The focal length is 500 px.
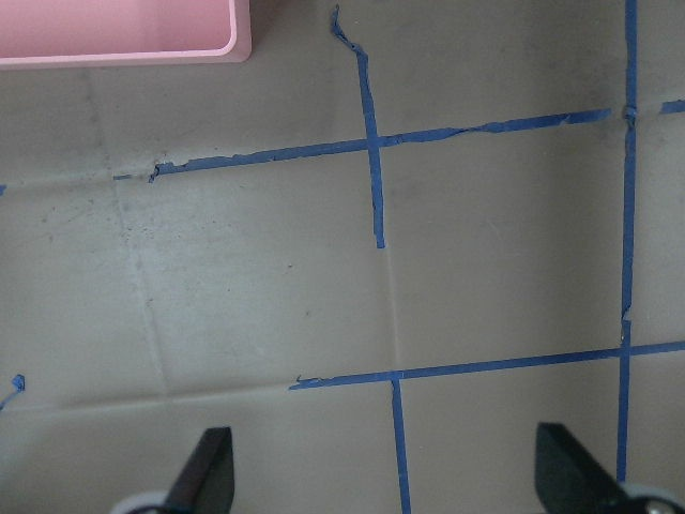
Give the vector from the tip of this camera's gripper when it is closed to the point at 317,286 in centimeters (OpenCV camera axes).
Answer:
(-3.9, -3.0, 33.8)

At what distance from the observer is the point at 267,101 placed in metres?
0.457

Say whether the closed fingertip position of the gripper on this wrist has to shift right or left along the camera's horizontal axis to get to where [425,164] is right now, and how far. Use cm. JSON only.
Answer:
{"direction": "right", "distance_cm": 6.5}

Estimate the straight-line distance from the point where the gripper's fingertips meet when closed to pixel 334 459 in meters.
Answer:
0.418

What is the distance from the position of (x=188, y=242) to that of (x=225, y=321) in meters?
0.088

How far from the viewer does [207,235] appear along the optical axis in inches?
19.15

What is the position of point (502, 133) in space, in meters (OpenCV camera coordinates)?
(0.147, -0.116, 0.461)

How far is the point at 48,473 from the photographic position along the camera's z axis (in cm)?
54.5

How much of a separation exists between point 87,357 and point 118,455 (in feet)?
0.387

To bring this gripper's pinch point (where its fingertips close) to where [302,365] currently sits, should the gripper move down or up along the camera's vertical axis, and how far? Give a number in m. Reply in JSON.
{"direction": "down", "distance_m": 0.054}

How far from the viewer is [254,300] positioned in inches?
19.74

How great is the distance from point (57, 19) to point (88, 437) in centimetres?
41.8

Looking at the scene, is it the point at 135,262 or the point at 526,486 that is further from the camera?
the point at 526,486

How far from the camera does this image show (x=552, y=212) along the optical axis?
0.477 metres

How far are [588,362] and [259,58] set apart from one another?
17.41 inches

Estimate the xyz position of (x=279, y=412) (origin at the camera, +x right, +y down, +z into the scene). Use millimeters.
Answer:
(-69, 165, 532)

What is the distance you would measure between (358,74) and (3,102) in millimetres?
331

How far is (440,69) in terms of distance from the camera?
44.8cm

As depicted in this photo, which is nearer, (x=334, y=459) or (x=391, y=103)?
(x=391, y=103)

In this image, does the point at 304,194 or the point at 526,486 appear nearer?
the point at 304,194

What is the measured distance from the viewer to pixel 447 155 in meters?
0.466

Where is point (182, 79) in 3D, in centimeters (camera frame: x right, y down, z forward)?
(-14.8, -16.4, 45.4)

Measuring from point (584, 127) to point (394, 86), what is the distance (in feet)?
0.592

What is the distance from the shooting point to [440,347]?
1.680ft

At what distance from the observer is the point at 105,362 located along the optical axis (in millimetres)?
515
